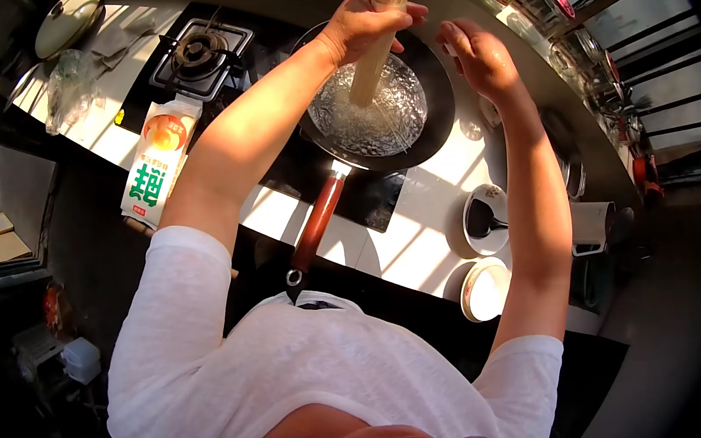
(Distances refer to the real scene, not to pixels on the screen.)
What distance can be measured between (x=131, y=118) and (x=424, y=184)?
0.740 m

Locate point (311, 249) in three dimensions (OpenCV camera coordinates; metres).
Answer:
(-0.058, 0.045, 0.397)

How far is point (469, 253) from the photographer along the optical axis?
67.2 centimetres

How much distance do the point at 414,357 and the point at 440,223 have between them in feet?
1.427

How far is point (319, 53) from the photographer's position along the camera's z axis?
242 millimetres

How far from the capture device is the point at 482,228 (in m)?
0.631

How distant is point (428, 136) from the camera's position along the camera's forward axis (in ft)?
1.607

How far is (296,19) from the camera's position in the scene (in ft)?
1.556

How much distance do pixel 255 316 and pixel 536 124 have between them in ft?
1.195

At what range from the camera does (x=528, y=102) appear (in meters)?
0.222

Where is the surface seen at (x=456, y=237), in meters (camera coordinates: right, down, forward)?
(0.274, 0.050, 0.657)

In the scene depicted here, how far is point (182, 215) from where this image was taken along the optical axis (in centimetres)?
21.7

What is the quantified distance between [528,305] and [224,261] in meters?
0.306

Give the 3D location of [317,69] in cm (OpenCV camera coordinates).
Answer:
(-3.2, -15.7, 25.0)

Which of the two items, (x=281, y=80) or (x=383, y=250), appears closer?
(x=281, y=80)

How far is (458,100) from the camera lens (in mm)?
657

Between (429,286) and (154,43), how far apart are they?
0.974 meters

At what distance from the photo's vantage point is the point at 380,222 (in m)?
0.603

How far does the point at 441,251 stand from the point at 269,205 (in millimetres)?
423
